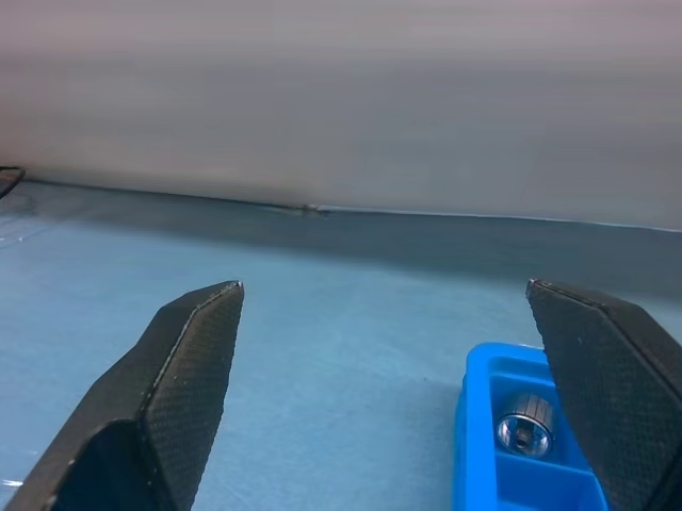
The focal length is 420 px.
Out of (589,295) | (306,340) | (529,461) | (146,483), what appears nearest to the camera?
(146,483)

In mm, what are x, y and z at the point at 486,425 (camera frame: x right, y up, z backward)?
(73, -85, -208)

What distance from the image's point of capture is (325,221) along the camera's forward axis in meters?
0.598

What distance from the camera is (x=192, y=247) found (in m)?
0.518

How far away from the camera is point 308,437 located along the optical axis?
0.874 ft

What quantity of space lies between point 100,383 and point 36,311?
1.345ft

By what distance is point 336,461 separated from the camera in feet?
0.823

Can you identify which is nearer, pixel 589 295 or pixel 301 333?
pixel 589 295

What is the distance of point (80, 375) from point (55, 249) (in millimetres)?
262

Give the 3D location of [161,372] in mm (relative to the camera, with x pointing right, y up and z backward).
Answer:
(-28, -18, -64)

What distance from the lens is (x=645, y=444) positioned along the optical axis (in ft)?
0.209

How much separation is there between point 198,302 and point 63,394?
28.9 centimetres

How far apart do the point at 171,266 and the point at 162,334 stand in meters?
0.432

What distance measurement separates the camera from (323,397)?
0.298 m

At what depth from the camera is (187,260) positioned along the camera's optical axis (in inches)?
19.14

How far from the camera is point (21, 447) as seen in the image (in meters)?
0.255

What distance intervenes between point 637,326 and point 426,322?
1.044ft

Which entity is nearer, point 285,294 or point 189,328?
point 189,328

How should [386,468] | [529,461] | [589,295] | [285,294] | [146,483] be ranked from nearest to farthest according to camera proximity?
[146,483]
[589,295]
[529,461]
[386,468]
[285,294]

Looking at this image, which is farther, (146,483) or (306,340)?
(306,340)

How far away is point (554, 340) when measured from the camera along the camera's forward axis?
90 mm

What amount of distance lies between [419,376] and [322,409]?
0.265 ft

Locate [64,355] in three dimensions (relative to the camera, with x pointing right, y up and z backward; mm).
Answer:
(-226, -80, -333)
